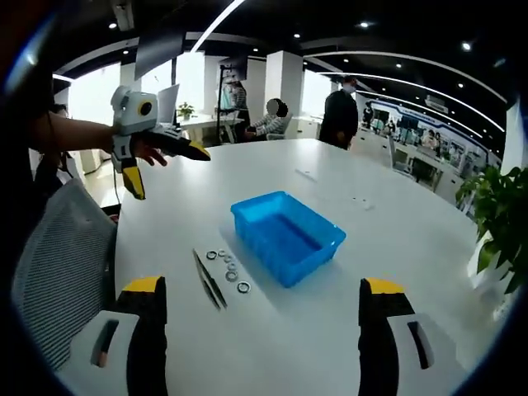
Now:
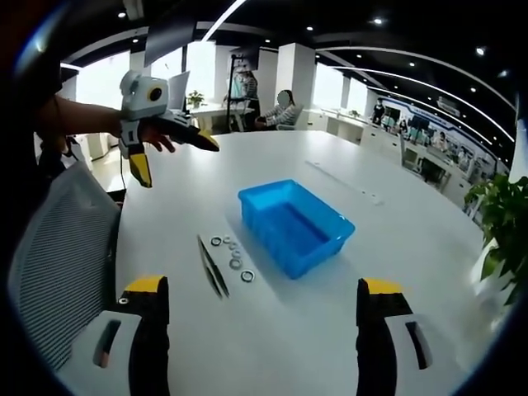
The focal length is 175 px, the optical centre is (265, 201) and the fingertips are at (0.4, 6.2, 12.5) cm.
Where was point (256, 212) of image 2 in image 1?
[249, 224]
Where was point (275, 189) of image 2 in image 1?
[266, 201]
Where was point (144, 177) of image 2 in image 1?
[138, 190]
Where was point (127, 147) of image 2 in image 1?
[120, 161]
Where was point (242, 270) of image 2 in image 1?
[238, 281]
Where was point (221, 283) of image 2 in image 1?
[219, 295]
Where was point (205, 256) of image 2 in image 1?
[201, 269]
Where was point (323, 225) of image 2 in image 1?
[315, 234]
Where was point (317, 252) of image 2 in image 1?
[310, 260]
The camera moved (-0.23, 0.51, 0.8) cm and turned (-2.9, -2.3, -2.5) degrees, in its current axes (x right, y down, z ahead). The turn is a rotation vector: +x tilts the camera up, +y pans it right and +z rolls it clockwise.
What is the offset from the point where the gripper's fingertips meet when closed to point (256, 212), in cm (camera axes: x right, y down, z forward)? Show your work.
Match in image 1: (249, 224)
Lens distortion: small
Corrected for the turn = (249, 224) rotated by (2.9, 2.3, 2.5) degrees = (255, 214)
Parallax in y = 214 - 212 = 2 px, too small to triangulate
Depth by eye ≈ 25.5 cm
Right of the camera = (x - centre x) · depth / focal length = (256 - 265) · 25.5 / 175 = -1.3 cm
Down from the camera = (y - centre y) · depth / focal length = (212 - 201) · 25.5 / 175 = 1.6 cm
From the fingertips = (right, down, depth) - fingertips = (-1.3, 1.6, 25.5) - (0.4, 6.2, 12.5) = (-1.7, -4.6, 13.0) cm
Would the fingertips close on that exact spot? no
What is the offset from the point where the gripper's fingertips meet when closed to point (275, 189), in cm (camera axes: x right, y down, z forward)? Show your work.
Match in image 1: (266, 201)
Lens distortion: small
Corrected for the turn = (266, 201) rotated by (2.9, 2.3, 2.5) degrees = (273, 192)
Parallax in y = 192 - 189 = 3 px, too small to triangulate
Depth by eye ≈ 33.2 cm
Right of the camera = (x - centre x) · depth / focal length = (275 - 265) · 33.2 / 175 = 1.9 cm
Down from the camera = (y - centre y) · depth / focal length = (189 - 201) · 33.2 / 175 = -2.3 cm
From the fingertips = (right, down, depth) - fingertips = (1.9, -2.3, 33.2) - (0.4, 6.2, 12.5) = (1.5, -8.5, 20.7) cm
Would the fingertips close on that exact spot? no
